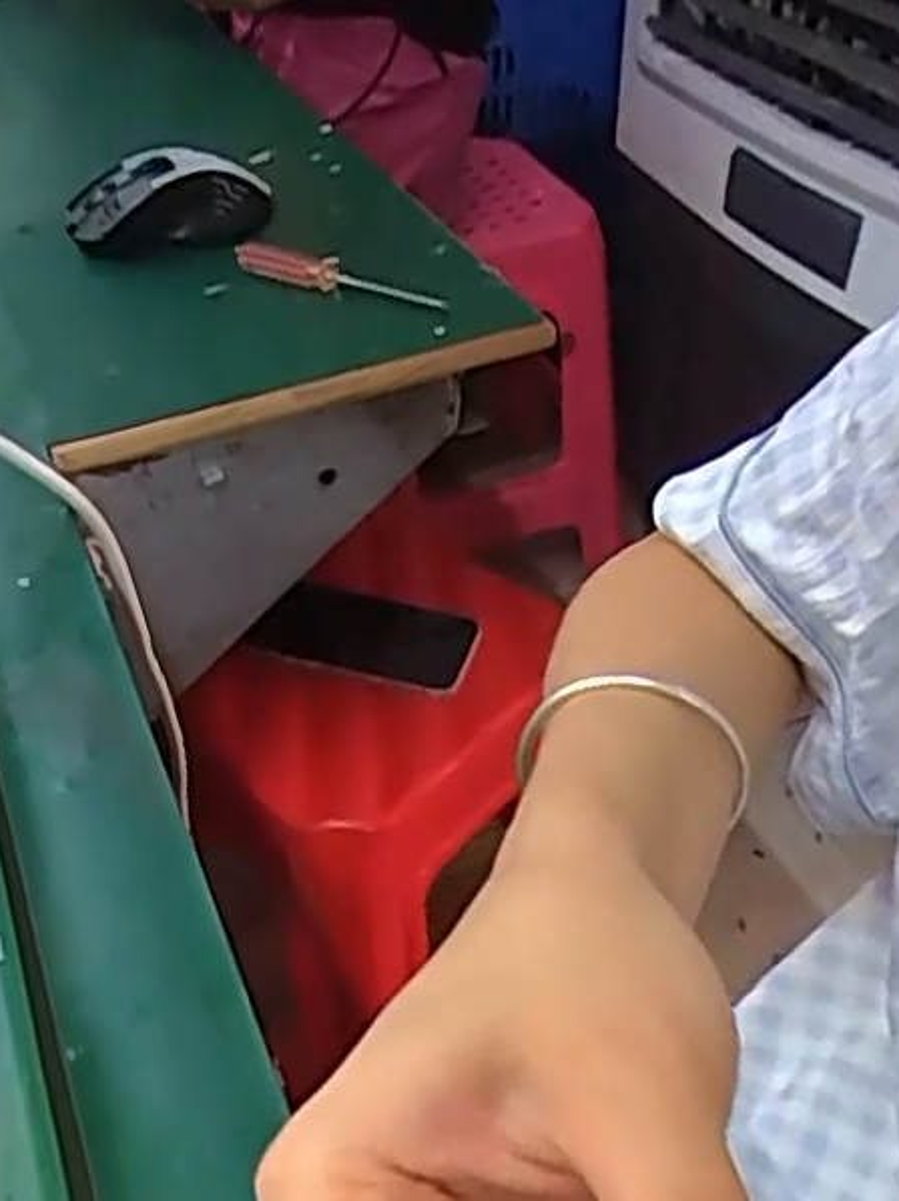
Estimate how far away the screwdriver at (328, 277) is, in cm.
63.9
